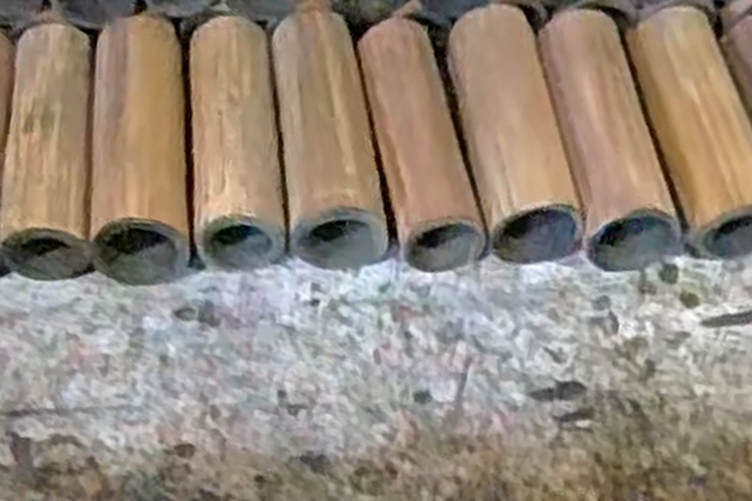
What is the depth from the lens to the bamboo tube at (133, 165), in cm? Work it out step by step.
Edge pixels: (133, 16), (142, 284)
Physical size across the line of sight ≈ 16.2 cm
Size in pixels = sqrt((142 - 133)^2 + (284 - 16)^2) = 268 px
Focal length ≈ 1030 px
Distance = focal length * physical size / size in pixels = 1030 * 16.2 / 268 = 62.3 cm
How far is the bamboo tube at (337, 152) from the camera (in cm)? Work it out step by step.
Edge pixels: (317, 3), (342, 269)
Physical size across the line of sight ≈ 16.3 cm
Size in pixels = sqrt((342 - 317)^2 + (269 - 3)^2) = 267 px
Distance = focal length * physical size / size in pixels = 1030 * 16.3 / 267 = 62.9 cm
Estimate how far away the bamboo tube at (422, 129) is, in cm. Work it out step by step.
Edge pixels: (393, 18), (448, 270)
Physical size across the line of sight ≈ 15.9 cm
Size in pixels = sqrt((448 - 393)^2 + (270 - 18)^2) = 258 px
Distance = focal length * physical size / size in pixels = 1030 * 15.9 / 258 = 63.5 cm
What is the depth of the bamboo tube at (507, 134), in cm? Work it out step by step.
Edge pixels: (478, 8), (546, 262)
Physical size across the line of sight ≈ 16.5 cm
Size in pixels = sqrt((546 - 478)^2 + (262 - 8)^2) = 263 px
Distance = focal length * physical size / size in pixels = 1030 * 16.5 / 263 = 64.6 cm
